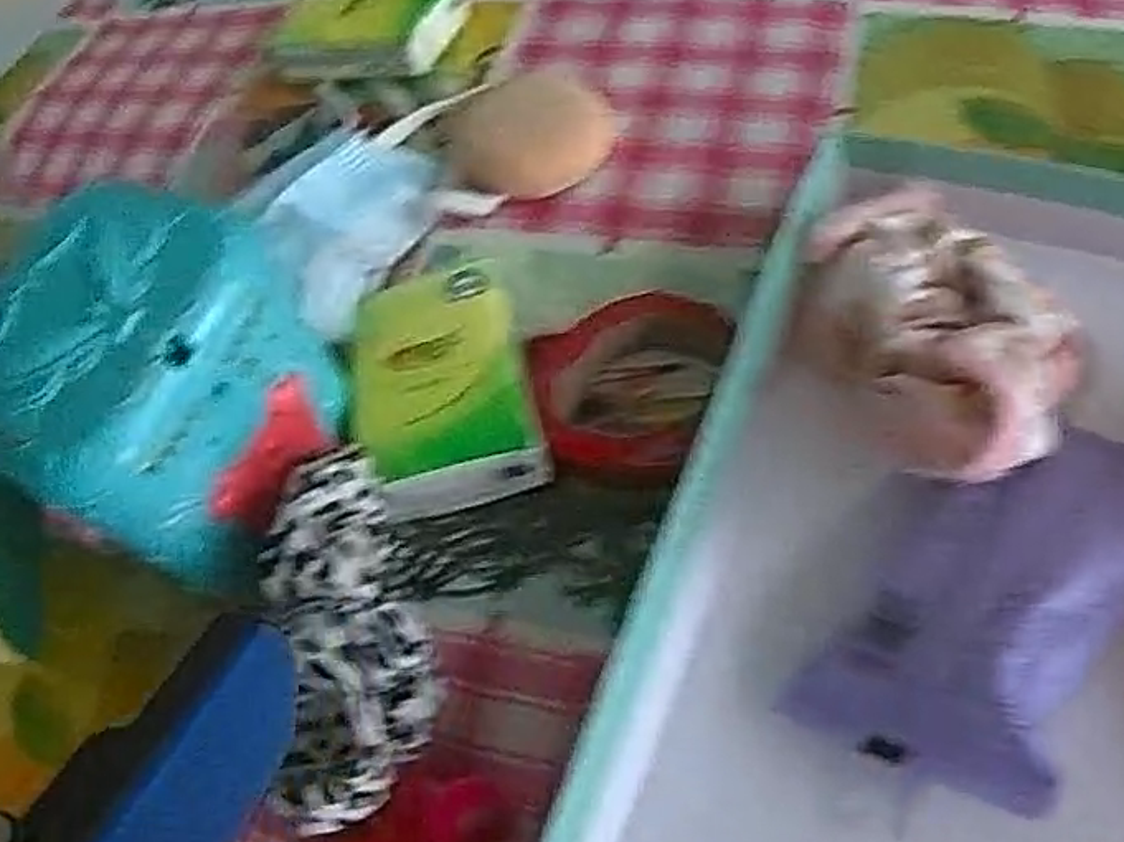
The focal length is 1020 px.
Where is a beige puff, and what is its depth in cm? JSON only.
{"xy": [535, 136], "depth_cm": 31.6}
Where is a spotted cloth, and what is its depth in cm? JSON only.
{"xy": [345, 648], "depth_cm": 18.6}
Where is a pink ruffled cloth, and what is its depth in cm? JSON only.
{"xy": [939, 334], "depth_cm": 22.8}
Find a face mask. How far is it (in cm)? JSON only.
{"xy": [362, 218], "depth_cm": 30.2}
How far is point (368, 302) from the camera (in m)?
0.274
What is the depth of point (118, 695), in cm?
23.3
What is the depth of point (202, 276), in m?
0.202
